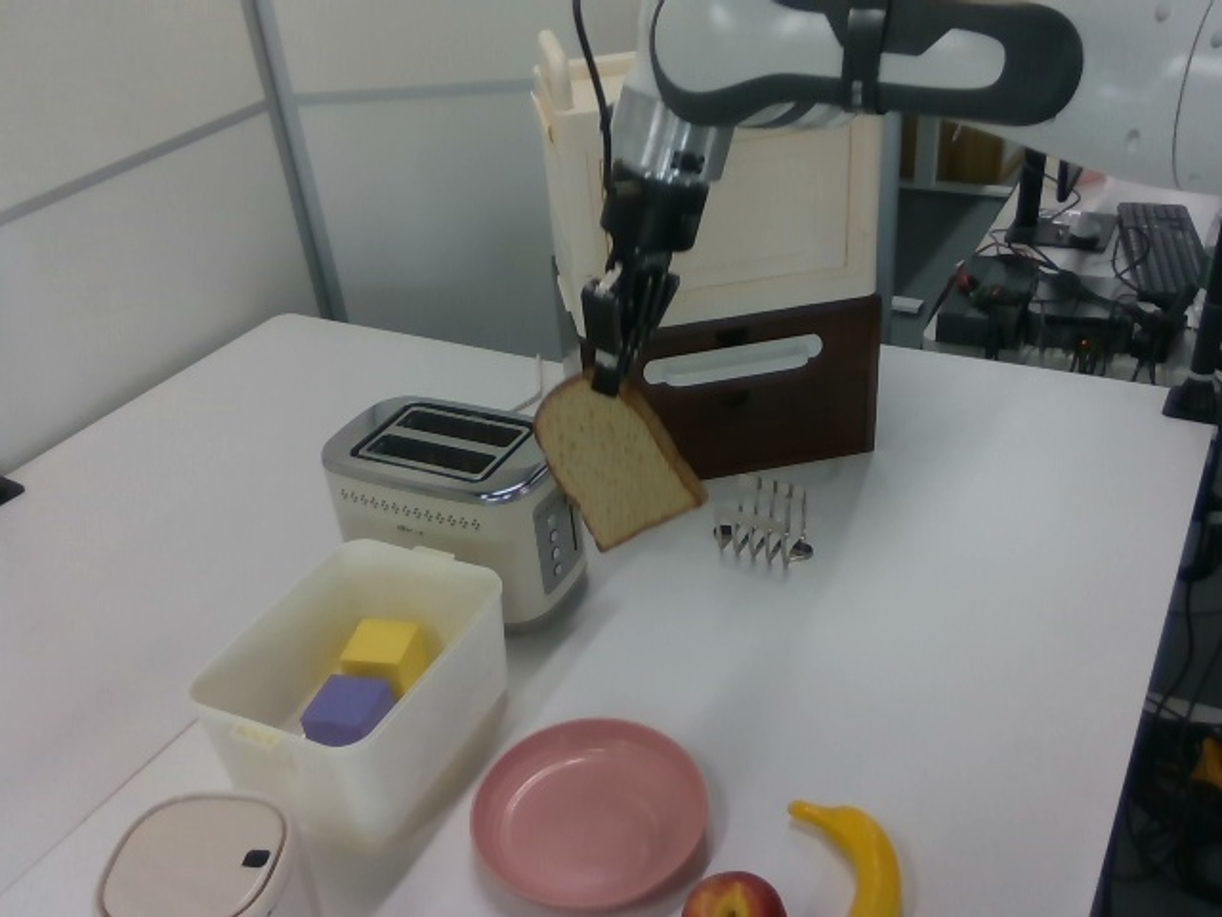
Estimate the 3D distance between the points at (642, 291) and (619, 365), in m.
0.066
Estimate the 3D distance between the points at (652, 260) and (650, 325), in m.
0.065
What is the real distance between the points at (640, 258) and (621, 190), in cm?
5.3
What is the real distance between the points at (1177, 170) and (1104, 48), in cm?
7.5
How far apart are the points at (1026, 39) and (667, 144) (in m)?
0.281
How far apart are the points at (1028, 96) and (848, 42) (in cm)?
10.2
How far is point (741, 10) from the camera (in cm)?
67.2
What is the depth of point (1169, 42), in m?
0.593
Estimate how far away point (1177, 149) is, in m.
0.605
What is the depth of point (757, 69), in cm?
67.7
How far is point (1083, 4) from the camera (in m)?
0.609
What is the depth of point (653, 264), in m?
0.901
